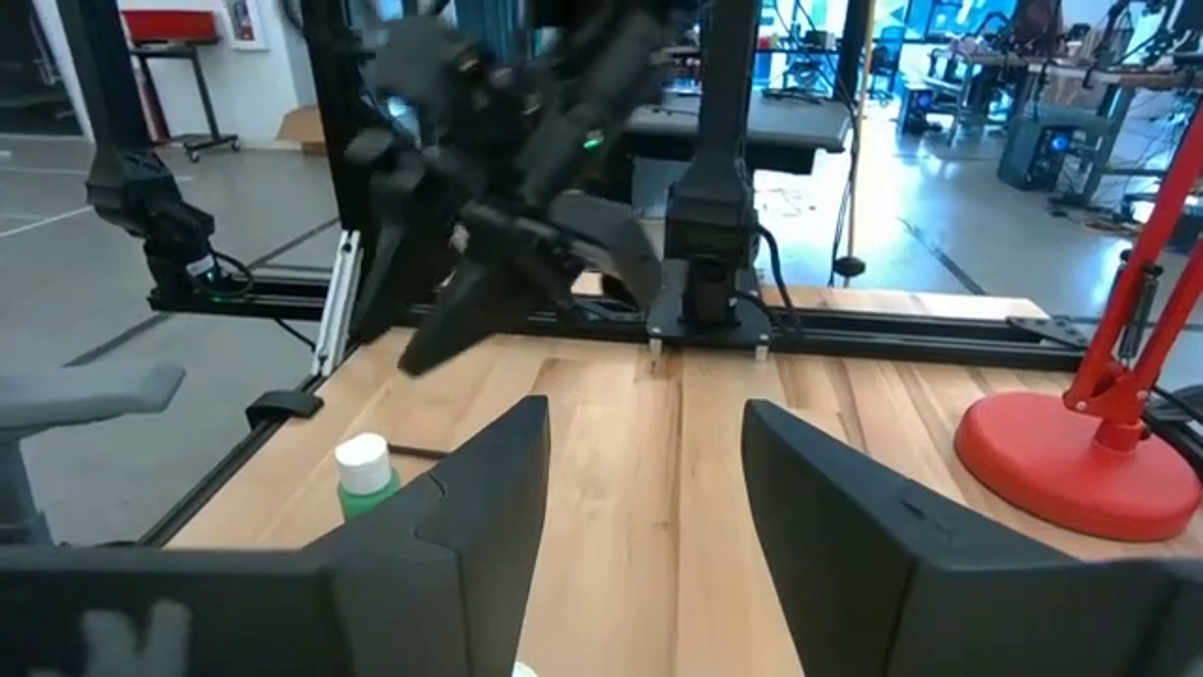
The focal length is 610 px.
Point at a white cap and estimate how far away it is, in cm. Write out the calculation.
Pixel: (361, 454)
Edge pixels: (358, 434), (369, 493)
Size in pixels = √((369 − 358)² + (493 − 434)²) = 60 px
Actual size ≈ 3.3 cm
Distance = focal length × actual size / size in pixels = 610 × 3.3 / 60 = 33.5 cm
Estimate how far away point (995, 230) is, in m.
3.65
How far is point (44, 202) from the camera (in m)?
4.03
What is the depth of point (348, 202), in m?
0.61
